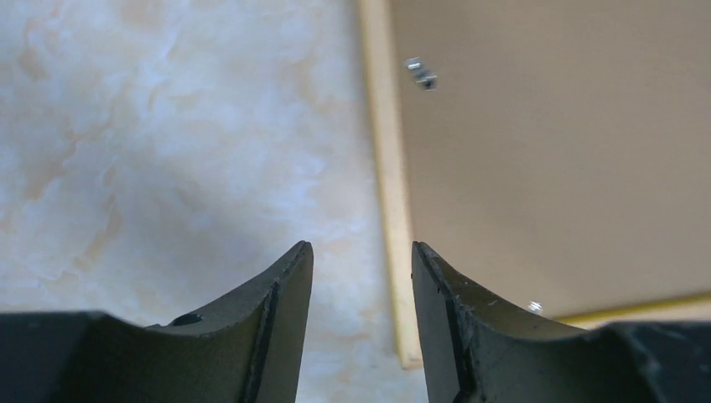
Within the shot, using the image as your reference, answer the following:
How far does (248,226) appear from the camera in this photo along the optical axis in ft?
0.811

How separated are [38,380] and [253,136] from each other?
21.8 centimetres

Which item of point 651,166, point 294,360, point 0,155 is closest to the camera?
point 294,360

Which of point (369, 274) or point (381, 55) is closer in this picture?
point (381, 55)

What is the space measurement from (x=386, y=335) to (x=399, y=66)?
192 mm

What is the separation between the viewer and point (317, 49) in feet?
0.750

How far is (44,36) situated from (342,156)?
0.192 m

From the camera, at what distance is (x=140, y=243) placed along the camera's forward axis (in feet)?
0.798

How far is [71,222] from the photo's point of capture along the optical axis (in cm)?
23.7

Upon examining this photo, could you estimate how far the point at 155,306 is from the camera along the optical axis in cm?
25.3

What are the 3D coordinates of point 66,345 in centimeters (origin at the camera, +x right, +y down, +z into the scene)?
(-2.6, 1.3, 3.2)

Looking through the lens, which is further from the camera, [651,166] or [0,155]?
[651,166]

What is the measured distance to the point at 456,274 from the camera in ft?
0.343

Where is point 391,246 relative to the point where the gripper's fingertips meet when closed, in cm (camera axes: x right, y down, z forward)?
(2.2, 1.3, 11.0)

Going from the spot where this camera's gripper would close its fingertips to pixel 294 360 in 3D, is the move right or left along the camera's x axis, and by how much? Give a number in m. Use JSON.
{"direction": "left", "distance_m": 0.020}

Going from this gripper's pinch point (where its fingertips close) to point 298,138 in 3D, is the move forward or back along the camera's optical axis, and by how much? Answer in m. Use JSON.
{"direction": "forward", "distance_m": 0.089}

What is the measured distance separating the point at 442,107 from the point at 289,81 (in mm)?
102

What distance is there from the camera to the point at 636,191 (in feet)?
0.867

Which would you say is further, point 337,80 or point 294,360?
point 337,80

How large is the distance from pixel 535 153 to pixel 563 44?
73 mm

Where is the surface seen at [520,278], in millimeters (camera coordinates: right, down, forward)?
(120, 58, 273)

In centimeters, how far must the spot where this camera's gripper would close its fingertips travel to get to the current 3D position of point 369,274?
11.8

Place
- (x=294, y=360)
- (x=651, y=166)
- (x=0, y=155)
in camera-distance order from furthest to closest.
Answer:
(x=651, y=166), (x=0, y=155), (x=294, y=360)

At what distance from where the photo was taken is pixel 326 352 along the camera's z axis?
0.271m

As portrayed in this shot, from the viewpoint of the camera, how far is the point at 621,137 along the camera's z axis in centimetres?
25.6

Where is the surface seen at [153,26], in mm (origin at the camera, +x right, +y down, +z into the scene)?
(-127, -106, 218)

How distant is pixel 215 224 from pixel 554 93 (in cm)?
24.8
